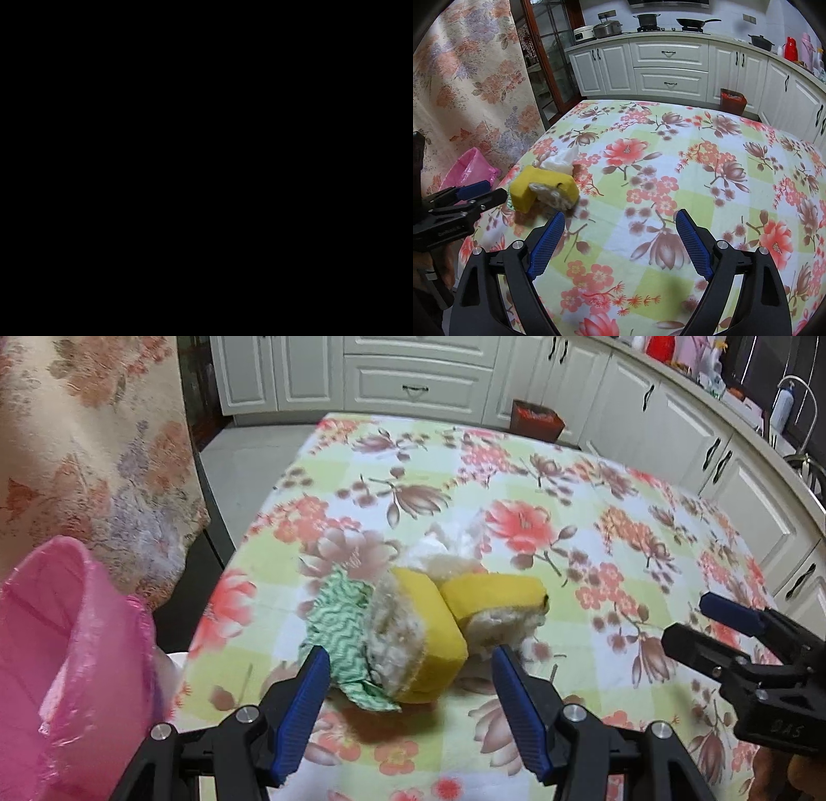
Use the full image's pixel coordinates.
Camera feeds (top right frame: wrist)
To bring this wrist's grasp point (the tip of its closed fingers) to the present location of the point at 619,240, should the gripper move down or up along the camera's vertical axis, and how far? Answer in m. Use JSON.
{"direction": "down", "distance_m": 0.047}

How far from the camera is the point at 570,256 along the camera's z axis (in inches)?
6.82

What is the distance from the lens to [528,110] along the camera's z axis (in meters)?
0.562

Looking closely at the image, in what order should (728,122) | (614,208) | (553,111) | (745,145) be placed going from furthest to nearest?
(553,111) → (728,122) → (745,145) → (614,208)

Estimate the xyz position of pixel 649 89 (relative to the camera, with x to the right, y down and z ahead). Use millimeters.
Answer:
(300, -844, 1486)

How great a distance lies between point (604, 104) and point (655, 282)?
1.418ft

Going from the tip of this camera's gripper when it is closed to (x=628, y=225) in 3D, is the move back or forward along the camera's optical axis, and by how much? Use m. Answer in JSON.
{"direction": "forward", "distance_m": 0.061}

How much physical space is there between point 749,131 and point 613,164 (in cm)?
30.6

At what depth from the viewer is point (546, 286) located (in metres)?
0.148

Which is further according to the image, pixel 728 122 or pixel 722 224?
pixel 728 122

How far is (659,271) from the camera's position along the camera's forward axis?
14.6 centimetres

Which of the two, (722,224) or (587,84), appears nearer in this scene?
(722,224)

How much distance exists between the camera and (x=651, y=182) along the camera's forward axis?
22.6cm

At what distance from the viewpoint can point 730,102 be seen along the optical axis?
1015 millimetres

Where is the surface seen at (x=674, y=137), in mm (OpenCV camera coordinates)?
(100, -61, 282)

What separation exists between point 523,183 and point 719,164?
29.8cm

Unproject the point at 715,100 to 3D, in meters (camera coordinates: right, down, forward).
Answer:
(0.929, -0.689, 1.241)

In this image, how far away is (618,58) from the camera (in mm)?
1324

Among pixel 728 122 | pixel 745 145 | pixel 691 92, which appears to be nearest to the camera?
pixel 745 145

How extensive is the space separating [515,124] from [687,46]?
1422 millimetres

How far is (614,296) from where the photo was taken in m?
0.135

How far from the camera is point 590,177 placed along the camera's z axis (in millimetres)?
255

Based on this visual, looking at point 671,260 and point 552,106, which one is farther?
point 552,106

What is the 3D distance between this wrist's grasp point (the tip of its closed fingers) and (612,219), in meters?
0.076

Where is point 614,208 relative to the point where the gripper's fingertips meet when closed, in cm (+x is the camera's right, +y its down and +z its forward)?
(-0.9, 1.4, 8.1)

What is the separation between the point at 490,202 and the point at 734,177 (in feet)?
1.077

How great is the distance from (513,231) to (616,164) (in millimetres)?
214
